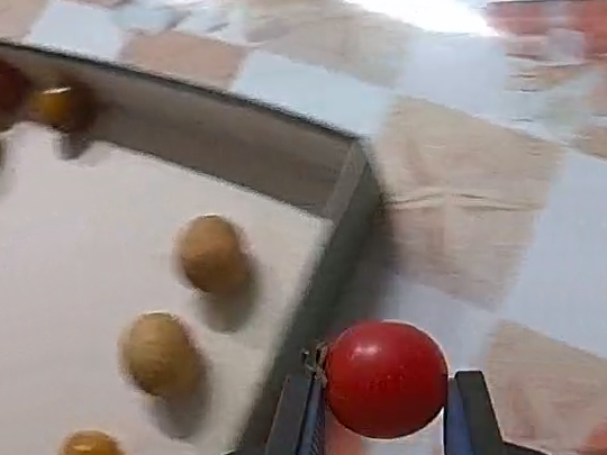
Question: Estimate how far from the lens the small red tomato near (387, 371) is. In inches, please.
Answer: 5 inches

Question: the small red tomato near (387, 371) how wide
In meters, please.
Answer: 0.02 meters

